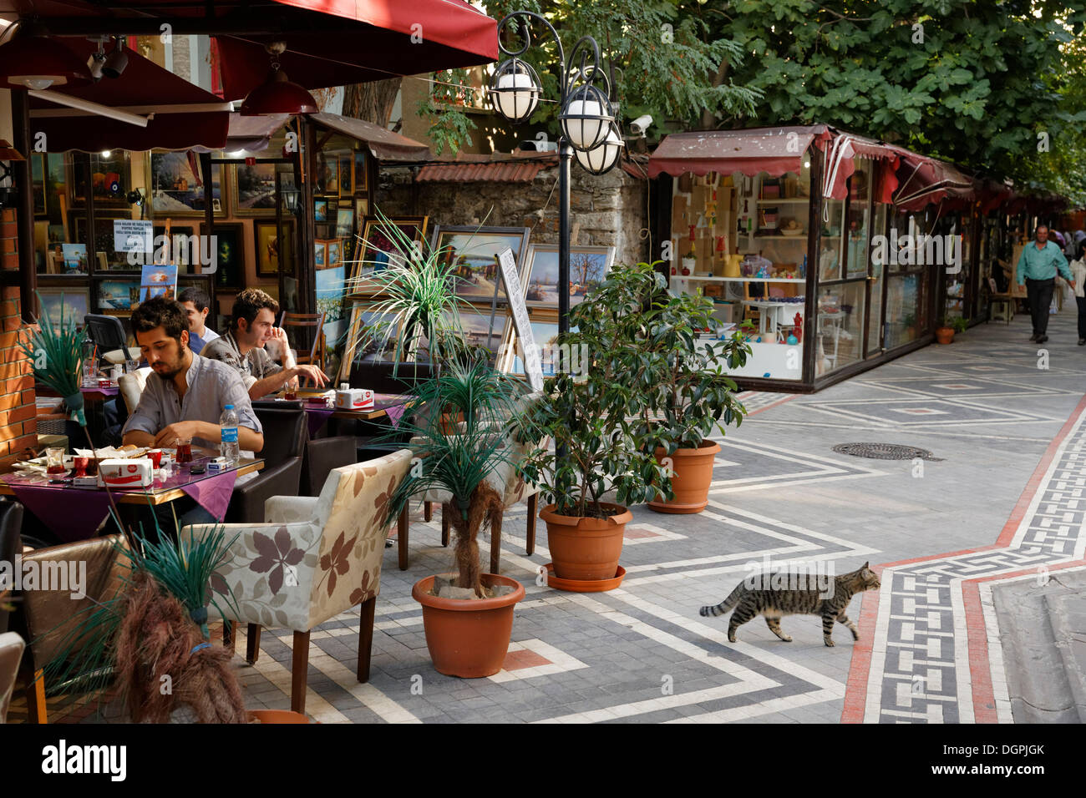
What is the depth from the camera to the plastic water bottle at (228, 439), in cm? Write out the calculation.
Edges: (229, 404), (230, 466)
True size across the view ≈ 30.2 cm
Size in the image = √((230 − 229)² + (466 − 404)²) = 62 px
Focal length ≈ 1060 px
Depth = focal length × true size ÷ size in the image = 1060 × 30.2 ÷ 62 = 516.3 cm
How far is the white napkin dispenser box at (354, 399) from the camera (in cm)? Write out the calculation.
Edges: (335, 400), (374, 400)
True size across the view ≈ 25.6 cm
Size in the image = 374 − 335 = 39 px
Depth = focal length × true size ÷ size in the image = 1060 × 25.6 ÷ 39 = 695.8 cm
